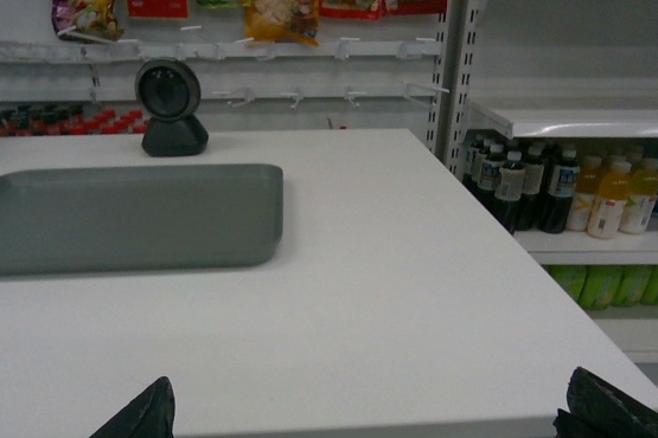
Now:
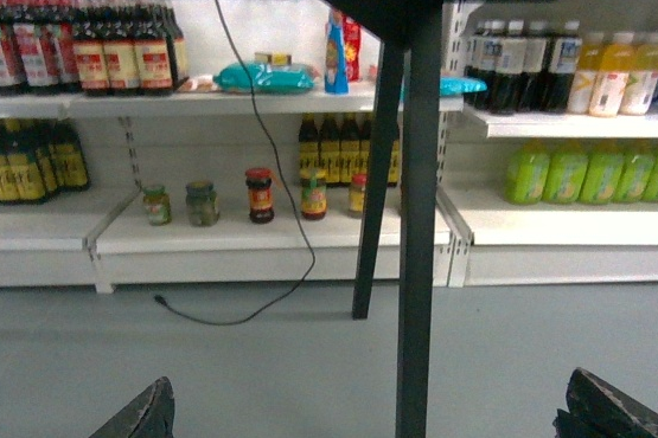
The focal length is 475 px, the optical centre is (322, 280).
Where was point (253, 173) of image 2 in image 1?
hidden
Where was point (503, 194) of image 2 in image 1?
hidden
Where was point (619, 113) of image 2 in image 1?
[618, 231]
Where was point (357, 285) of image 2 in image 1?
hidden
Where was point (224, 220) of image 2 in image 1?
hidden
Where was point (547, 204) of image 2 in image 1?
hidden
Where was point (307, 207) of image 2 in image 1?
hidden
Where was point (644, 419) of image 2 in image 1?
on the gripper
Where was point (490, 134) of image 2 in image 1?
hidden
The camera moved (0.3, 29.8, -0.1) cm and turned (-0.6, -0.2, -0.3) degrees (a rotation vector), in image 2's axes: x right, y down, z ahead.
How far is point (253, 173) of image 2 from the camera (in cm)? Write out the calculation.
In image 1: hidden, so can't triangulate
Estimated depth ~ 120.8 cm
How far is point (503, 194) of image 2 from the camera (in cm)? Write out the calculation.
In image 1: hidden, so can't triangulate
Estimated depth ~ 143.4 cm
